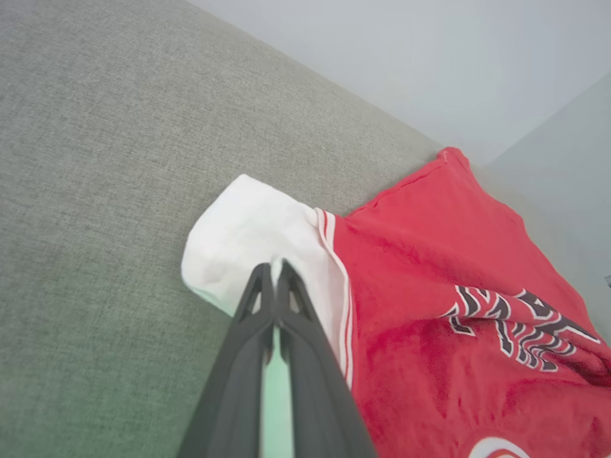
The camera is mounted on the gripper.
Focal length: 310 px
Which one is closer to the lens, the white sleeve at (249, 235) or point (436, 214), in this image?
white sleeve at (249, 235)
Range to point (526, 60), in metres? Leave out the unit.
0.553
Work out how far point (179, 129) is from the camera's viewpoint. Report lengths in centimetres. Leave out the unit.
18.1
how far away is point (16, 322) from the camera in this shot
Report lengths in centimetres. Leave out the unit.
10.6
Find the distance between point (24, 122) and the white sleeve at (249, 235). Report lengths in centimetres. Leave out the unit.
12.3
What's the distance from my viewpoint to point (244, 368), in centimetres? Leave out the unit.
6.5
